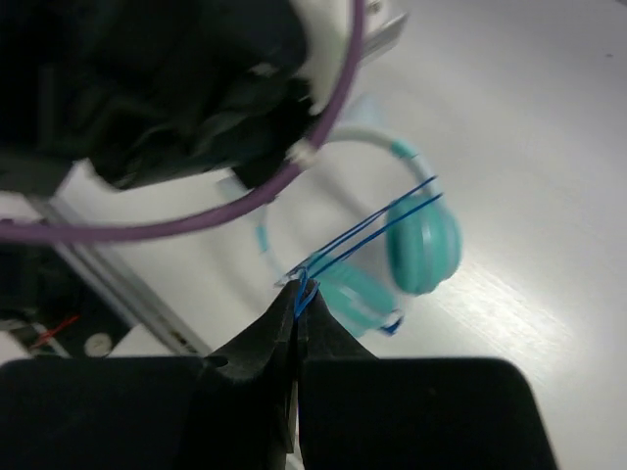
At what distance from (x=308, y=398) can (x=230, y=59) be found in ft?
0.435

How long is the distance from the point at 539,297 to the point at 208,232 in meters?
0.394

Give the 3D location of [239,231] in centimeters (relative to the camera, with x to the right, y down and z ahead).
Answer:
(-9.4, -0.8, 48.0)

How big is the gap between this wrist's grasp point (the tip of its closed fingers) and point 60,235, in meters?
0.099

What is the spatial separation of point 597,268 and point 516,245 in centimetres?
8.9

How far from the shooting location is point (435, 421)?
0.099ft

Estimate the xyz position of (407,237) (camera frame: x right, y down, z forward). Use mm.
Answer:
(78, 0, 332)

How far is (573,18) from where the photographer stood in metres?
0.522

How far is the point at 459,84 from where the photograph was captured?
509 mm

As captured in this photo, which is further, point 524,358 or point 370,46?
point 524,358

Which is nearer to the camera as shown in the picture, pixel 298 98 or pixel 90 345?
pixel 298 98

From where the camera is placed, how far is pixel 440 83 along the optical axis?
0.512 meters

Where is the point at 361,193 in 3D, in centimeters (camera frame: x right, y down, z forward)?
(5.7, -5.5, 48.0)

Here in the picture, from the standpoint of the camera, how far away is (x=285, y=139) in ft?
0.816

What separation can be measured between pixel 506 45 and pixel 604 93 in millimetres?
137

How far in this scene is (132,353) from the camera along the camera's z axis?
1.481ft

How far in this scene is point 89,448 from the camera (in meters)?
0.029

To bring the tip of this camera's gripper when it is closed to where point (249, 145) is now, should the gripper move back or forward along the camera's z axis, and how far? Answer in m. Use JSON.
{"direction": "forward", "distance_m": 0.077}

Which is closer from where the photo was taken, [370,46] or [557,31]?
[370,46]

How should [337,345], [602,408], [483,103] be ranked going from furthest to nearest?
1. [483,103]
2. [602,408]
3. [337,345]

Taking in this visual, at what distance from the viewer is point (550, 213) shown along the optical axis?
452 mm

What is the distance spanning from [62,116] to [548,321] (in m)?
0.467

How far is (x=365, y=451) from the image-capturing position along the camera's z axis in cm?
2.9

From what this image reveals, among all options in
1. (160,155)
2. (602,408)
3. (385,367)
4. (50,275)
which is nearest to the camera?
(385,367)

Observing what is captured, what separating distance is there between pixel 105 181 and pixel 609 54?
24.37 inches

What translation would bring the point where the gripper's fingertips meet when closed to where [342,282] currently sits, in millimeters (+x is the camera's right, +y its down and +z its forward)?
(27, 17, 169)

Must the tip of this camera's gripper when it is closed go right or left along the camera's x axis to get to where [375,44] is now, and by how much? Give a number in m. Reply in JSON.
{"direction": "right", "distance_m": 0.039}
